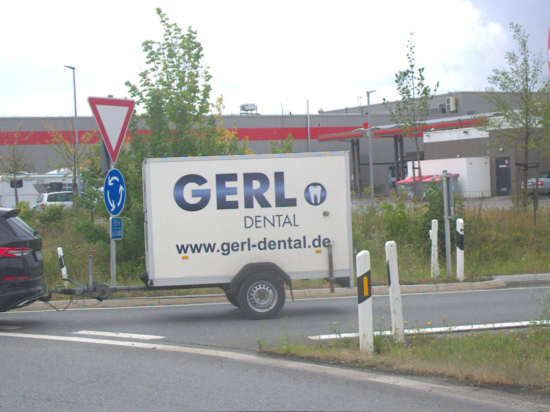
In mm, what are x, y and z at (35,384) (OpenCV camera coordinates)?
(-2031, 1504, 9994)

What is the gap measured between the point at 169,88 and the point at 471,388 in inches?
891

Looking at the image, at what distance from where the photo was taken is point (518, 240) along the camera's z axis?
30468 millimetres

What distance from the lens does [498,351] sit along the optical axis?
1045 centimetres

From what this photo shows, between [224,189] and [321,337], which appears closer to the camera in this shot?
[321,337]

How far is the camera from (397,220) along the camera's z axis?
32.4 m

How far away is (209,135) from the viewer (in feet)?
98.9

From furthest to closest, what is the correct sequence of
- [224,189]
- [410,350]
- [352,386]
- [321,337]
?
1. [224,189]
2. [321,337]
3. [410,350]
4. [352,386]

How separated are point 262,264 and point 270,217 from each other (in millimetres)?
600

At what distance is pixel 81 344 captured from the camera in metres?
12.8

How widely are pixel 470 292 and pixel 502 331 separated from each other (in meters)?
6.53

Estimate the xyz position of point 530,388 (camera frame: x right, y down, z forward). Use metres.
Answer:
(1.95, 1.39, 9.01)

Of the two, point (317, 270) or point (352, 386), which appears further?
point (317, 270)

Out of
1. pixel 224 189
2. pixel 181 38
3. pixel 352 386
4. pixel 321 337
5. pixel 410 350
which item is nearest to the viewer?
pixel 352 386

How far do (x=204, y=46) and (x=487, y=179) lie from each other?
35.3 m

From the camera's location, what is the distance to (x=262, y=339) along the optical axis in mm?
12697

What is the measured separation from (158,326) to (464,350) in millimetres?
4830

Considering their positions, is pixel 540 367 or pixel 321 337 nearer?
pixel 540 367

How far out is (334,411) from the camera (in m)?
8.25

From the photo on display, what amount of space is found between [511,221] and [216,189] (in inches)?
684

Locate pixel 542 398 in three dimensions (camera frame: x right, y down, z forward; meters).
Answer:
(1.95, 1.40, 8.61)

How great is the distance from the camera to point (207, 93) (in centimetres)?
3329

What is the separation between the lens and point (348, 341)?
37.3 ft
